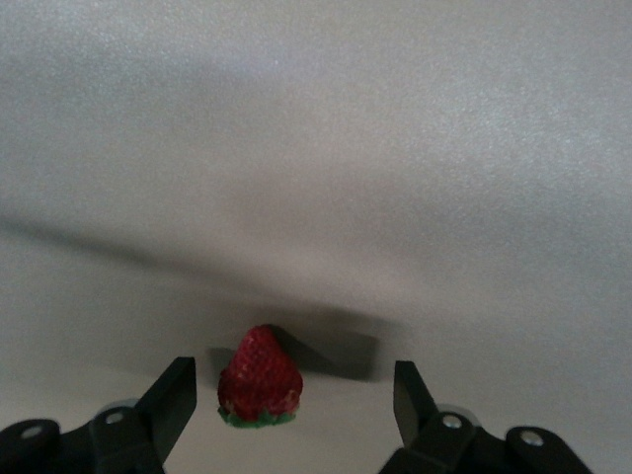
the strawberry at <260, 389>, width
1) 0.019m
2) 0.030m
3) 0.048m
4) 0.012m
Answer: 2
